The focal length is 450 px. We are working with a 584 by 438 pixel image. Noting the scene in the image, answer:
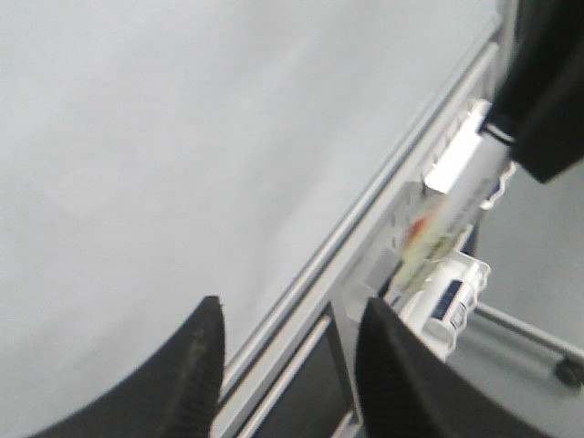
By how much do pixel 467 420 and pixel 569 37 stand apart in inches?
5.80

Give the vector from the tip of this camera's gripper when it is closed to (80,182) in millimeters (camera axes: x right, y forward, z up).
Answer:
(-86, 68, 41)

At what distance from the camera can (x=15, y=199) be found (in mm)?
167

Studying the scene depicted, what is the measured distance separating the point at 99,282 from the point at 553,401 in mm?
1101

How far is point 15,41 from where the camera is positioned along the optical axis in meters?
0.150

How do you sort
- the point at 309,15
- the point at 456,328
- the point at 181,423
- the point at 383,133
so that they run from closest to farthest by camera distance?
the point at 181,423, the point at 309,15, the point at 383,133, the point at 456,328

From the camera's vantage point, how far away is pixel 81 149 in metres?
0.180

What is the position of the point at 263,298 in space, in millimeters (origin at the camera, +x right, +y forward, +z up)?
(-22, 333, -72)

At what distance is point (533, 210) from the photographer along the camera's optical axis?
132.8 cm

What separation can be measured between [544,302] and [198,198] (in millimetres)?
1166

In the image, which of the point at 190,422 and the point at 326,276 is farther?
the point at 326,276

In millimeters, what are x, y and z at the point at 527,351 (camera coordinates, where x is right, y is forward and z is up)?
(556, 1074, -357)

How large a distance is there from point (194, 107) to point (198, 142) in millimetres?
19

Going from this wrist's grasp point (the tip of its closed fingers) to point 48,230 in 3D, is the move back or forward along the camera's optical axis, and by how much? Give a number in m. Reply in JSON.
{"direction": "forward", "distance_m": 0.065}

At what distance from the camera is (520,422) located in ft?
0.215

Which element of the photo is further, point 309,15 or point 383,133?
point 383,133

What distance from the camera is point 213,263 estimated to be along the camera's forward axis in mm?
271

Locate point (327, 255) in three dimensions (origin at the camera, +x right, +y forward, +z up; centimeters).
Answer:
(3.0, 38.2, -4.6)

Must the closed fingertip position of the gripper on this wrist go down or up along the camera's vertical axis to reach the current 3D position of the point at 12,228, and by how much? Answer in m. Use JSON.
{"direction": "up", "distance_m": 0.023}

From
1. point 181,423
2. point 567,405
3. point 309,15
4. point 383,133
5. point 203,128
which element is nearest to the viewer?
point 181,423

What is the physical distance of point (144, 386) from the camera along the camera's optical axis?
0.072 meters

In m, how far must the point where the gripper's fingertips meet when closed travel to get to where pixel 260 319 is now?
0.233

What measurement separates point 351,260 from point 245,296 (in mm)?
151

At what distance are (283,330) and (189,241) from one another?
0.594 feet

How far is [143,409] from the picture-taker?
0.066 m

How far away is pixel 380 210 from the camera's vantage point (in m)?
0.455

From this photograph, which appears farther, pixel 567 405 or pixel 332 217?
pixel 567 405
